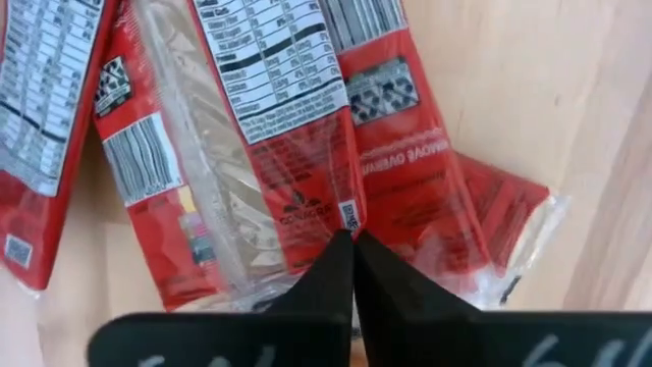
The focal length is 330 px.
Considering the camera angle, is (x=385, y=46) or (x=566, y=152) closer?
(x=385, y=46)

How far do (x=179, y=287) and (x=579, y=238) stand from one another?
0.185 m

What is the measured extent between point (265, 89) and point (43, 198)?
10.2 centimetres

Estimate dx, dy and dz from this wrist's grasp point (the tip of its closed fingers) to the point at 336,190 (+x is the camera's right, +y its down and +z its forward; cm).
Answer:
(-0.6, -1.7, 0.5)

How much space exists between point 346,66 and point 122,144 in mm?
90

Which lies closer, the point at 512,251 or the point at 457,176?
the point at 457,176

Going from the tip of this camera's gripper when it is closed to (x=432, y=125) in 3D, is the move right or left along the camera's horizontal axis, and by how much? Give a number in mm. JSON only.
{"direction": "right", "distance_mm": 28}

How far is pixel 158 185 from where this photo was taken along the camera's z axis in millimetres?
127

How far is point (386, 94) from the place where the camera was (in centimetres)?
11.8

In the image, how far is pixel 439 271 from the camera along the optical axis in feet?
0.417

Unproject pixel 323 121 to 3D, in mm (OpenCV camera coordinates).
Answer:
(0, -21, 112)

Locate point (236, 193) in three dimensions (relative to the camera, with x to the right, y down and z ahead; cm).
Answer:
(-3.2, 0.3, 12.2)

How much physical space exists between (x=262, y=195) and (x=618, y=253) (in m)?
0.173

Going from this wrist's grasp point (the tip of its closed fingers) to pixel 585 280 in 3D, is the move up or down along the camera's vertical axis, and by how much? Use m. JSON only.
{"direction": "down", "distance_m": 0.030}

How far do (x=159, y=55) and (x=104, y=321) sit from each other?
172mm

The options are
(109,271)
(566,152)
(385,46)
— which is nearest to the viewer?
(385,46)

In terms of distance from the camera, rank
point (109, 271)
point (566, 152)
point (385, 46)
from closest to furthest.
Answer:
point (385, 46) < point (566, 152) < point (109, 271)

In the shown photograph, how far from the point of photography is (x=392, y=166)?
0.400 feet

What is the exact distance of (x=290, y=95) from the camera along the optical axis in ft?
0.368

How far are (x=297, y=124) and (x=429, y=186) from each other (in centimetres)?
5.3

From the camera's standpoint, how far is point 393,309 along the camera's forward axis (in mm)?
63

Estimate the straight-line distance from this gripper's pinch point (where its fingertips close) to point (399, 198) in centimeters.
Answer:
2.6

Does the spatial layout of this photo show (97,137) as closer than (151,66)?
No

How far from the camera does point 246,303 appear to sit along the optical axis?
0.128 m

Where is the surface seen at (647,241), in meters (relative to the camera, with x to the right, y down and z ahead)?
(0.154, 0.027, 0.156)

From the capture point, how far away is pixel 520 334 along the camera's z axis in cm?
3.5

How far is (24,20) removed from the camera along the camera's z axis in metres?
0.117
